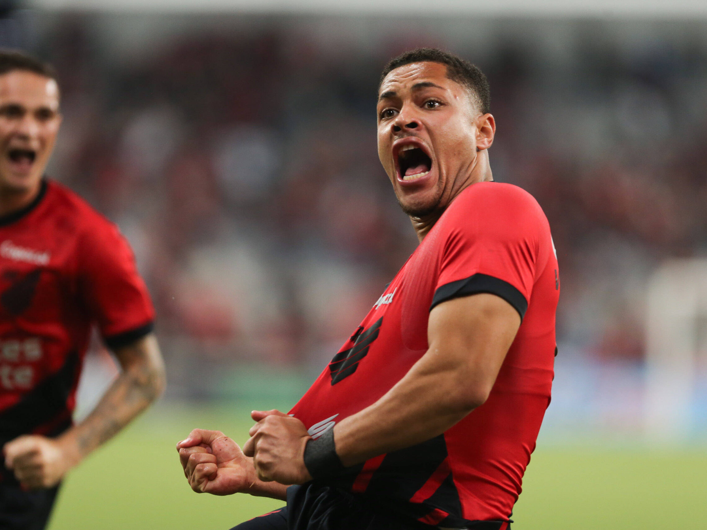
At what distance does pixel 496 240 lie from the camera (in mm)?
4306

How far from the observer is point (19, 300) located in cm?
707

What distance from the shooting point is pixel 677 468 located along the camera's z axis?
19.4 meters

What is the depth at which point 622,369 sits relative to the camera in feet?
82.0

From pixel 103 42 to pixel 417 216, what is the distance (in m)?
31.4

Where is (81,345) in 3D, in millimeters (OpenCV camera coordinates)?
(-1227, 363, 7396)

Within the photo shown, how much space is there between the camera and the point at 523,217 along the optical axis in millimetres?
4473

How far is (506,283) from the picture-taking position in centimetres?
420

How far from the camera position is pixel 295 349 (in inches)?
1044

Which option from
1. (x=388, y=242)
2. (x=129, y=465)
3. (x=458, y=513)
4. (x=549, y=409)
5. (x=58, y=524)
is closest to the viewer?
(x=458, y=513)

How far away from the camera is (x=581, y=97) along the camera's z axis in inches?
1425

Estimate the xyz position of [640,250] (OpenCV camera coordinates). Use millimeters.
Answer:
(5471, -273, 31212)

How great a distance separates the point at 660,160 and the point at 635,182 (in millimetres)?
1171

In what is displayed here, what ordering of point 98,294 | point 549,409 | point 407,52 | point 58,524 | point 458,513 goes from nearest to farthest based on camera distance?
point 458,513 → point 407,52 → point 98,294 → point 58,524 → point 549,409

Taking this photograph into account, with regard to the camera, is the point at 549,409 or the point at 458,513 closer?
the point at 458,513

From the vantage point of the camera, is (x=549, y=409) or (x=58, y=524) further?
(x=549, y=409)

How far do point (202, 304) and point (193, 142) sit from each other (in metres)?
6.74

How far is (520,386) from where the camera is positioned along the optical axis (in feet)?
15.4

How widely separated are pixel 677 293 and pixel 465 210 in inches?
922

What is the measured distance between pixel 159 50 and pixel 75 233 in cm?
2964

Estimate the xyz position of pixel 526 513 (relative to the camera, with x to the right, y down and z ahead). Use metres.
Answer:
(1.52, 2.20, 14.43)

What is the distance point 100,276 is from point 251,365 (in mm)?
18213

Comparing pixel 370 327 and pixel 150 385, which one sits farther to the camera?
pixel 150 385
